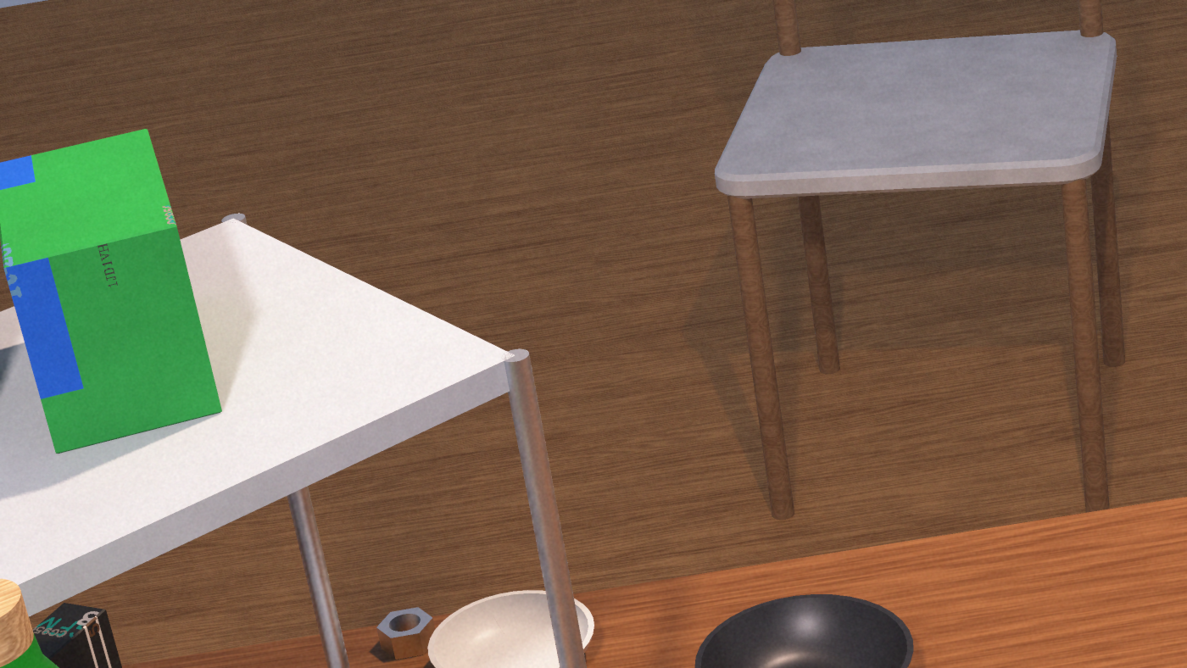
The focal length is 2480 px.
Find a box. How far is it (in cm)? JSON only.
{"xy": [103, 292], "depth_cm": 92.6}
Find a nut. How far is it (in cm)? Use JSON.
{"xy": [405, 632], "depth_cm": 128.0}
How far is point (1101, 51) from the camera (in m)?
3.014
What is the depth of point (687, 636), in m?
1.262
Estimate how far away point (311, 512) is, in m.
1.203
